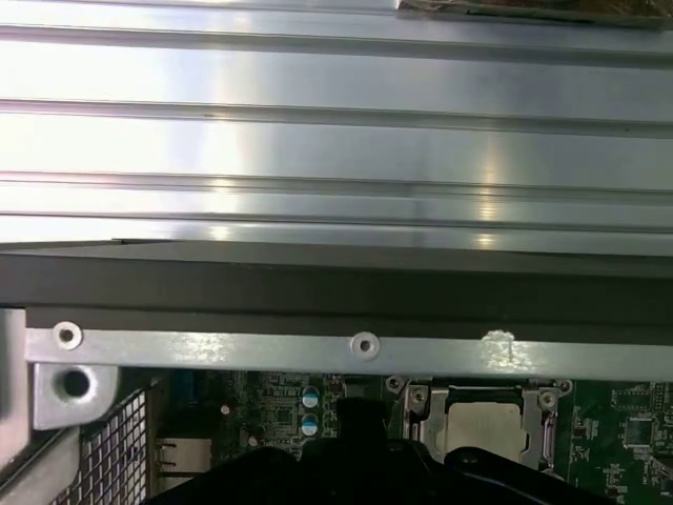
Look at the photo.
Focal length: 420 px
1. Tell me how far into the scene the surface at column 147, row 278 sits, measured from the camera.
69 millimetres
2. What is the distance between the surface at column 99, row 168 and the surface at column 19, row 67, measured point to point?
65 millimetres
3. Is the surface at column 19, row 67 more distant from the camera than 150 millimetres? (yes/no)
yes
